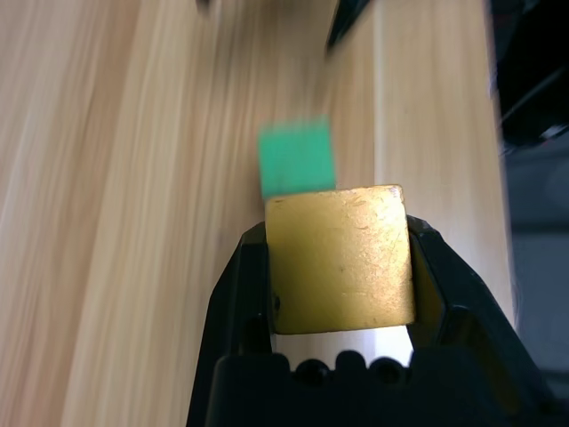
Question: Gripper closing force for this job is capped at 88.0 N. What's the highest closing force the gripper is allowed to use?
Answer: 88.0 N

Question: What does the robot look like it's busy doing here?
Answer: It seems to be picking up or moving a gold-yellow block, with a green block nearby.

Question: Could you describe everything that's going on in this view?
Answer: A black gripper holds a shiny gold-yellow block in the foreground. Behind it, a blurry green block sits on a light wood-grain surface. Some dark, out-of-focus shapes appear near the top and right edges.

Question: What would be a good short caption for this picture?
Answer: Gripper holding a gold block above wood

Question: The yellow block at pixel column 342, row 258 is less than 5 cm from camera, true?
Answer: No

